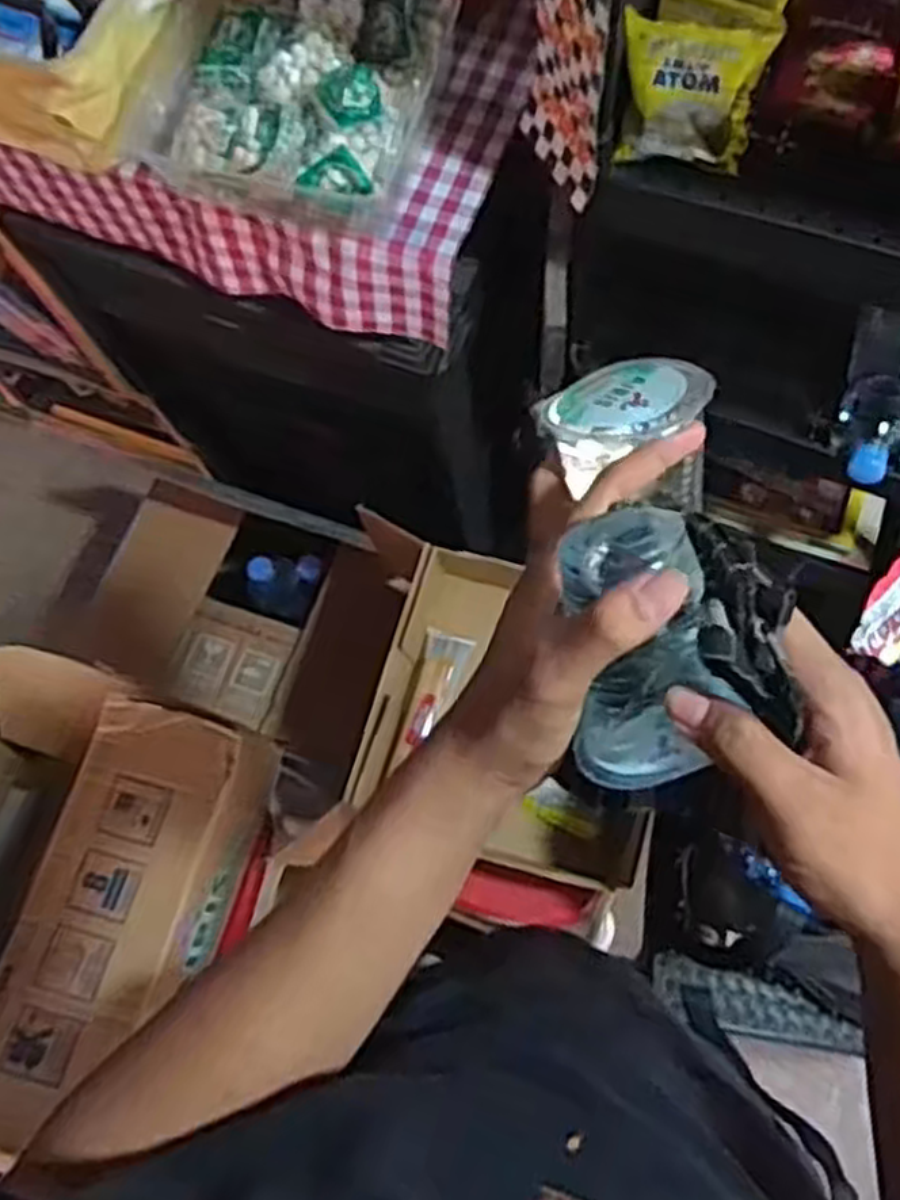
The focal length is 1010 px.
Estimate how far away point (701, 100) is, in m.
0.71
